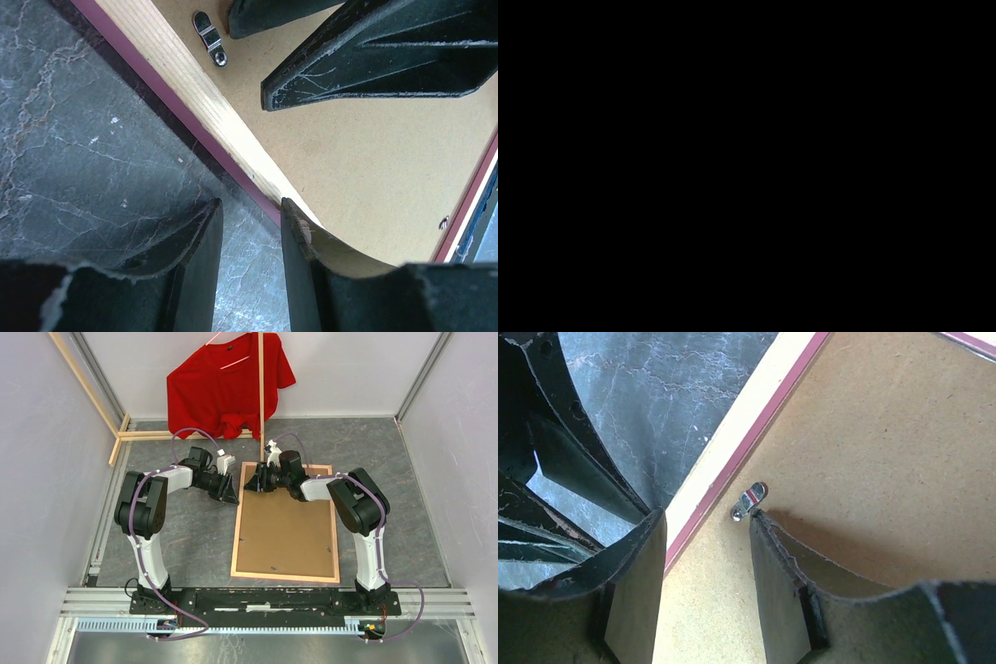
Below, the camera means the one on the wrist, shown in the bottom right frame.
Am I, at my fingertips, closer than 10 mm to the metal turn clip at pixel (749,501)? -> no
